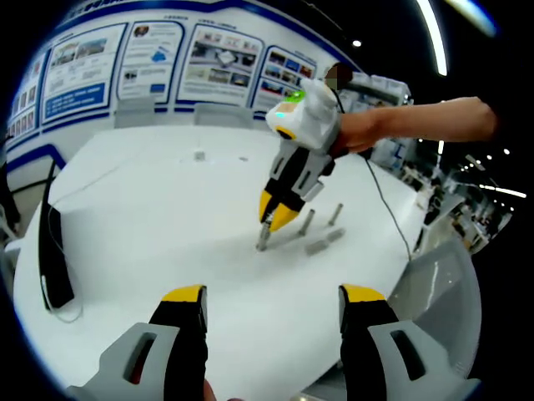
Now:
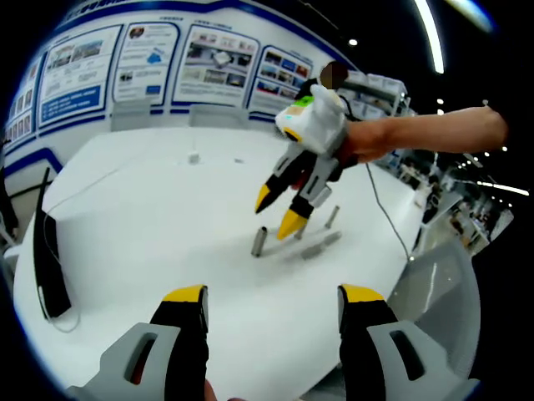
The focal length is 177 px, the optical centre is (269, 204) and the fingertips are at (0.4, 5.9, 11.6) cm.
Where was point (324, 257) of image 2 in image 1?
[327, 253]
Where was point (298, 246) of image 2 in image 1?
[301, 242]
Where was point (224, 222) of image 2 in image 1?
[227, 218]
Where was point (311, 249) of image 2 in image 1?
[315, 245]
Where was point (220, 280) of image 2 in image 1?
[221, 277]
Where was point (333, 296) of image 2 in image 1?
[334, 296]
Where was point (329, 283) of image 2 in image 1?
[331, 281]
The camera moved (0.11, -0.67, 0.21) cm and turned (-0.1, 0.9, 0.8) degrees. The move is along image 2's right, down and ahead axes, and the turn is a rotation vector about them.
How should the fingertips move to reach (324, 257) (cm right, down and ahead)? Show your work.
In image 1: (327, 253)
Lens distortion: small
Corrected for the turn = (327, 253) rotated by (0.1, -0.9, -0.8) degrees = (325, 252)
Disparity in y = 252 − 257 = -5 px, too small to triangulate
Estimated depth ≈ 31.7 cm
Right of the camera ≈ 10.4 cm
Down from the camera ≈ 10.0 cm
Offset = (right, down, depth) − fingertips = (10.4, 10.0, 31.7) − (0.4, 5.9, 11.6) = (10.0, 4.1, 20.1) cm
Between the fingers? no
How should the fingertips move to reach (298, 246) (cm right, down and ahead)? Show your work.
In image 1: (301, 242)
Lens distortion: small
Corrected for the turn = (301, 242) rotated by (0.1, -0.9, -0.8) degrees = (299, 241)
Disparity in y = 241 − 246 = -5 px, too small to triangulate
Estimated depth ≈ 32.8 cm
Right of the camera = (x − centre x) × depth ÷ focal length = (298 − 269) × 32.8 ÷ 177 = 5.4 cm
Down from the camera = (y − centre y) × depth ÷ focal length = (246 − 204) × 32.8 ÷ 177 = 7.8 cm
Offset = (right, down, depth) − fingertips = (5.4, 7.8, 32.8) − (0.4, 5.9, 11.6) = (5.0, 1.9, 21.2) cm
Between the fingers? no
